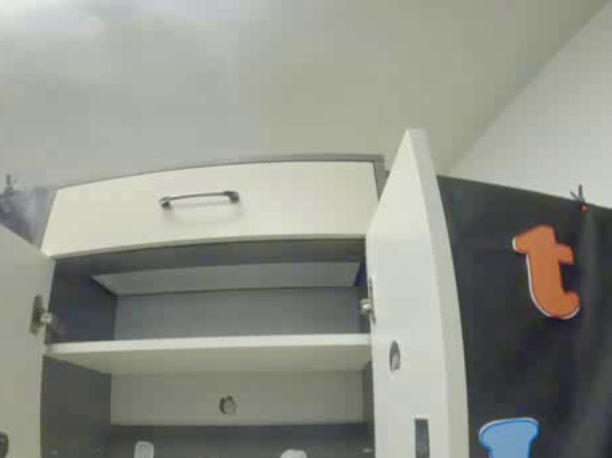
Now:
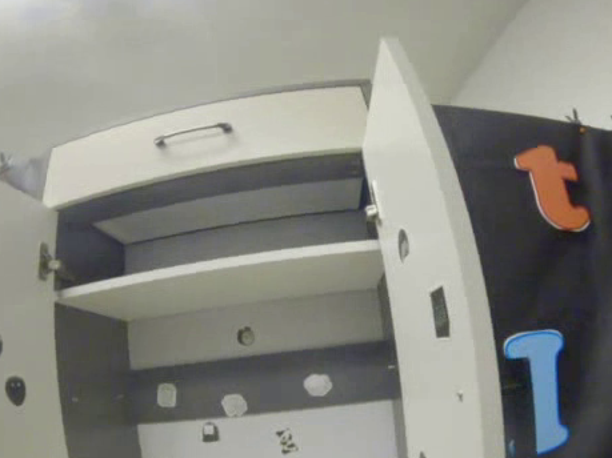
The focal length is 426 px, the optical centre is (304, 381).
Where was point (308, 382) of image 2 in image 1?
[285, 456]
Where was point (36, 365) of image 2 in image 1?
[20, 417]
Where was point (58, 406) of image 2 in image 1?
[38, 457]
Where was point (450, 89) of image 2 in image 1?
[454, 155]
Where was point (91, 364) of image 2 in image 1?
[73, 415]
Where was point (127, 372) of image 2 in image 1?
[107, 425]
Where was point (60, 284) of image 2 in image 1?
[51, 337]
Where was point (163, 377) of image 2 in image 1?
[142, 435]
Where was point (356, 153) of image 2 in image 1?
[359, 240]
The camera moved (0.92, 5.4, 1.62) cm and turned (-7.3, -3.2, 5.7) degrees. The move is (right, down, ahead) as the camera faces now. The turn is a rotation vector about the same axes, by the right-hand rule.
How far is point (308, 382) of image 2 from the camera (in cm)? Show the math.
Same point in image 1: (285, 456)
Lens distortion: too large to triangulate
Depth ≈ 80.0 cm
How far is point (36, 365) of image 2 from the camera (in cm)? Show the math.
Same point in image 1: (20, 417)
Lens distortion: too large to triangulate
Depth ≈ 46.1 cm
